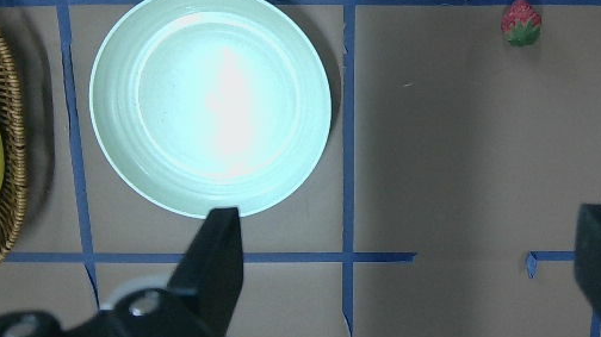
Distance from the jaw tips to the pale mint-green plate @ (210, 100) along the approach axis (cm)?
30.5 centimeters

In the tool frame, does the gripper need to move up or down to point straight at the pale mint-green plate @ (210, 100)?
down

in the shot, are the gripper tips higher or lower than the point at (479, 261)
higher

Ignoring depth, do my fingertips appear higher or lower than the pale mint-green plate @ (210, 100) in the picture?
lower

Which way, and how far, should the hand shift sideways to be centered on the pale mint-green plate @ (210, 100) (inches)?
5.9 inches to the left

